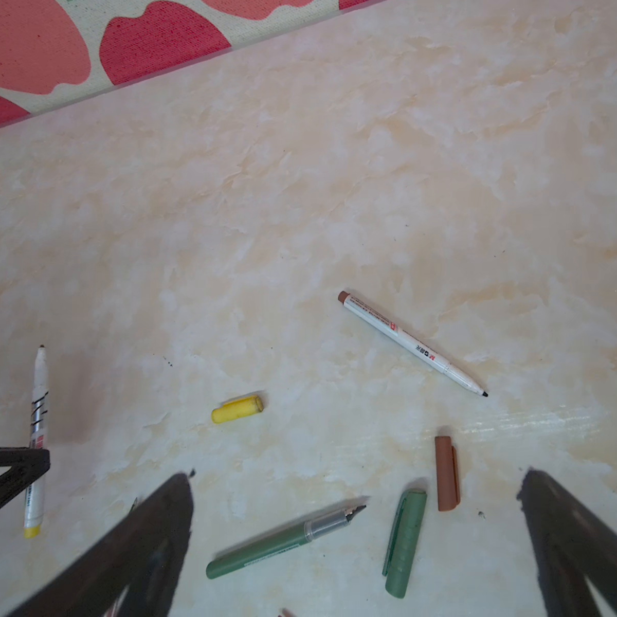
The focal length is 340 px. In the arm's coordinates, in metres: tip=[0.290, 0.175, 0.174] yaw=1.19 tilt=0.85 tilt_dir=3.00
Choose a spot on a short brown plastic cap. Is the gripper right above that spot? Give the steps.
Short brown plastic cap: pixel (447, 473)
Where the gripper would land: (415, 451)
Offset right in the image ≈ 0.022 m
Offset up in the image ≈ -0.012 m
Image right, in the arm's axes = (cos(yaw), sin(yaw)) = (cos(1.19), sin(1.19)) = (0.372, 0.928)
Image up, in the arm's axes = (-sin(yaw), cos(yaw)) = (-0.928, 0.372)
Move = offset right * image right + offset up * image up = 0.022 * (0.372, 0.928) + (-0.012) * (-0.928, 0.372) = (0.019, 0.016) m
New position = tip + move = (0.290, 0.175) + (0.019, 0.016) = (0.309, 0.191) m
Length of the move = sqrt(0.019^2 + 0.016^2) = 0.025 m
Lined up (within 0.02 m)? 0.025 >= 0.02, so no
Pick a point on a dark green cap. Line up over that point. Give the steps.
Dark green cap: pixel (403, 543)
Where the gripper would land: (415, 451)
Offset right in the image ≈ -0.009 m
Offset up in the image ≈ -0.050 m
Image right, in the arm's axes = (cos(yaw), sin(yaw)) = (cos(1.19), sin(1.19)) = (0.372, 0.928)
Image up, in the arm's axes = (-sin(yaw), cos(yaw)) = (-0.928, 0.372)
Move = offset right * image right + offset up * image up = -0.009 * (0.372, 0.928) + (-0.050) * (-0.928, 0.372) = (0.043, -0.027) m
New position = tip + move = (0.290, 0.175) + (0.043, -0.027) = (0.333, 0.148) m
Length of the move = sqrt(0.043^2 + (-0.027)^2) = 0.051 m
Lined up already (within 0.02 m)? 0.051 >= 0.02, so no
